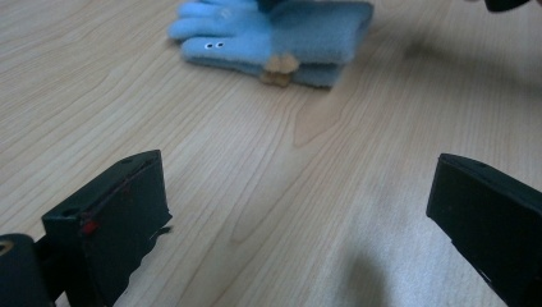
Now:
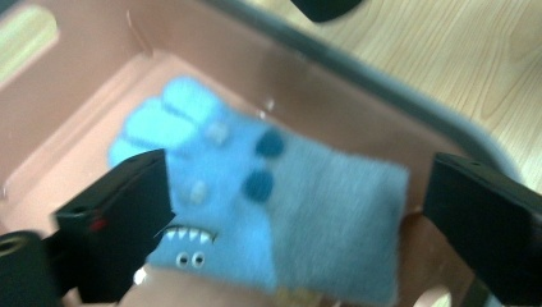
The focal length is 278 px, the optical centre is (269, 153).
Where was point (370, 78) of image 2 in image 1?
out of view
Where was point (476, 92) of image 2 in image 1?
[228, 202]
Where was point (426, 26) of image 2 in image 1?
[186, 104]
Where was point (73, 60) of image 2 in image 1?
out of view
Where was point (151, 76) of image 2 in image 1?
out of view
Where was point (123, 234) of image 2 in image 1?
on the gripper
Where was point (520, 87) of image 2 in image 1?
[297, 191]
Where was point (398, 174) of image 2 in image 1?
moved
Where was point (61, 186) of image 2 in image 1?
out of view
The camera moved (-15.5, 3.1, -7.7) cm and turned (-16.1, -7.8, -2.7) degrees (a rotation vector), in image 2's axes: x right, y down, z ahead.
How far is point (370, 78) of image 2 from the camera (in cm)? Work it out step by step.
Match in image 1: out of view, so can't triangulate
Depth by eye ~ 11.6 cm
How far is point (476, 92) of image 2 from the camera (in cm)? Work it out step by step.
Match in image 1: (228, 202)
Lens distortion: small
Without the rotation = (228, 202) rotated by (16.1, 7.8, 2.7) degrees = (266, 122)
Shift in x = 266 - 476 = -210 px
Pixels from centre = 266 - 269 = -3 px
Depth = (focal length * move right - pixels from centre * move ahead) / shift = (278 * (-15.5) - (-3) * (-7.7)) / (-210) = (-4309 - 23.1) / (-210) = -4332.1 / (-210) = 20.6 cm
